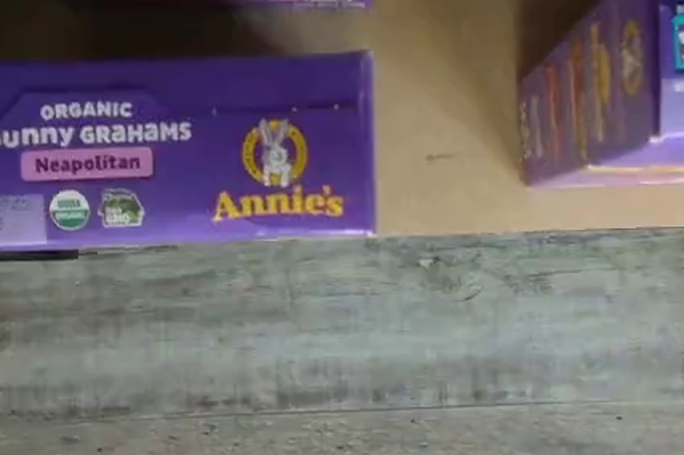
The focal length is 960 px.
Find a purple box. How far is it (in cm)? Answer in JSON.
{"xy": [85, 154], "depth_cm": 23.1}
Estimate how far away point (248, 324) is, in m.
0.500
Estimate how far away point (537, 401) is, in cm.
48.8
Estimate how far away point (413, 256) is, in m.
0.497
